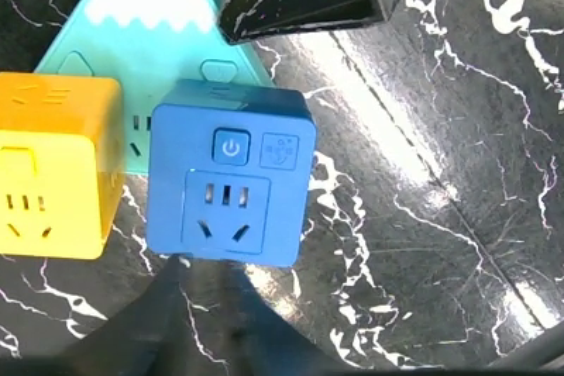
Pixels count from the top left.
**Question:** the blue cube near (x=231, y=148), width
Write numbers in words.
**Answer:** six centimetres

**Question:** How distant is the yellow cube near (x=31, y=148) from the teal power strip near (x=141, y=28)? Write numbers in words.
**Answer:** seven centimetres

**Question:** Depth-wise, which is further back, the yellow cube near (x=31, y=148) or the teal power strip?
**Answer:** the teal power strip

